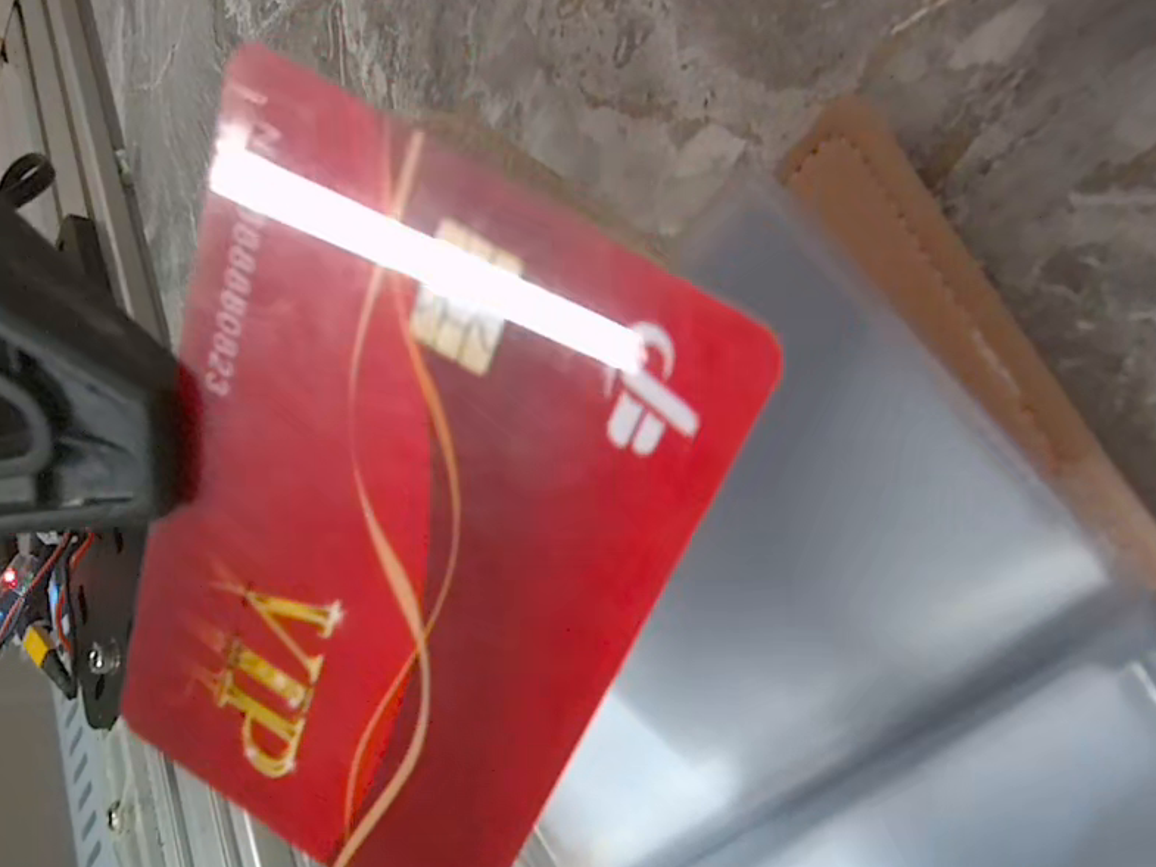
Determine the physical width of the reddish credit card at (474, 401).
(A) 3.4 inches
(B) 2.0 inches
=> (B)
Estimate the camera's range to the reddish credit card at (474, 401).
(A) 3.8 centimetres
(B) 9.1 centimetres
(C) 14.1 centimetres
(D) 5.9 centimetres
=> (B)
